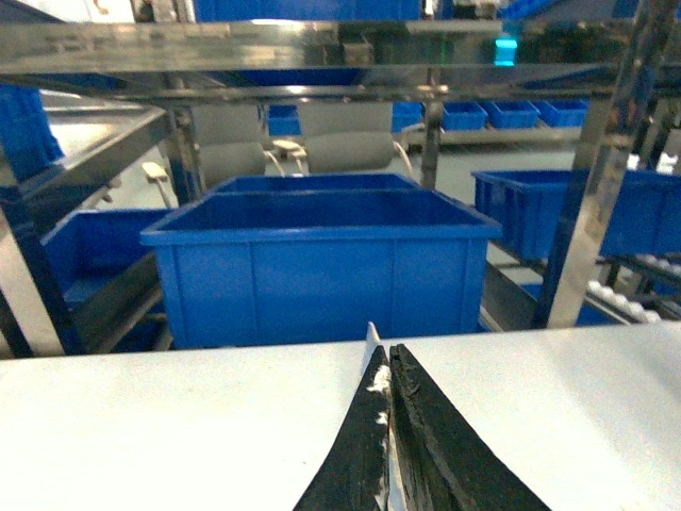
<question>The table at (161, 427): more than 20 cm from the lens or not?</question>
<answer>Yes.</answer>
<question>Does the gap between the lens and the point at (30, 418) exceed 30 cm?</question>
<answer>Yes.</answer>
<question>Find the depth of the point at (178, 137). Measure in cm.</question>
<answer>Around 111.6 cm.</answer>
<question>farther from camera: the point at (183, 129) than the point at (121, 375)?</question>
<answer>Yes.</answer>
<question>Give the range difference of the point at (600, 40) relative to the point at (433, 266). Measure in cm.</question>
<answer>Around -19.6 cm.</answer>
